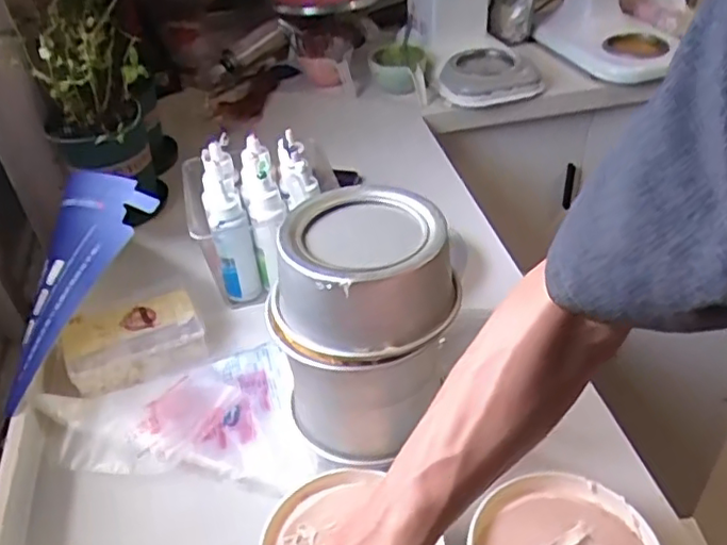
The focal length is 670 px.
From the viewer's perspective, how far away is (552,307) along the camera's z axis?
0.41 metres

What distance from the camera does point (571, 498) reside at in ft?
2.03

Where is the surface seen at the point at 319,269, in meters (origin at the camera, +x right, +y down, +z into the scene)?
(-0.033, -0.002, 0.510)

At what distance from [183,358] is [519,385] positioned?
53.0 cm

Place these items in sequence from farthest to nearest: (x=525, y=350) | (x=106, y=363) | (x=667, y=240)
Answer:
(x=106, y=363) → (x=525, y=350) → (x=667, y=240)

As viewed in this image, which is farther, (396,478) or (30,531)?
(30,531)

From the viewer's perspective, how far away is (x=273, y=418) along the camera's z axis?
0.74 metres

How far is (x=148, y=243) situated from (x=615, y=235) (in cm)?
82.6

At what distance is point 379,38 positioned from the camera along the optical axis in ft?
5.30

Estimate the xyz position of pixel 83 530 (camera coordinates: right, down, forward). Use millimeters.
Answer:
(-292, 269, 699)

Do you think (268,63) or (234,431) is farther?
(268,63)

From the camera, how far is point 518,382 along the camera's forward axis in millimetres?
418

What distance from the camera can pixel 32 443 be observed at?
0.73m

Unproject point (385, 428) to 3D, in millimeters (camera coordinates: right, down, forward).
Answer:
(20, 143, 614)

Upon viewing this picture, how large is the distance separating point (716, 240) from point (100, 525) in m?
0.65

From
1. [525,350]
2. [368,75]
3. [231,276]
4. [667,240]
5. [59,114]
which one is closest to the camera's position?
[667,240]

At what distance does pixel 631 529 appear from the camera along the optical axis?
23.18 inches

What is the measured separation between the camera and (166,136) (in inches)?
49.61

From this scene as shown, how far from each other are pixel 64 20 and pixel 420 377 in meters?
0.66

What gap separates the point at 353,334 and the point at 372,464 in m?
0.17

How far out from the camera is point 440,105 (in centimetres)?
137.1

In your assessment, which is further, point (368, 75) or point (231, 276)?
point (368, 75)

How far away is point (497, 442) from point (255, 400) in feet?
1.27
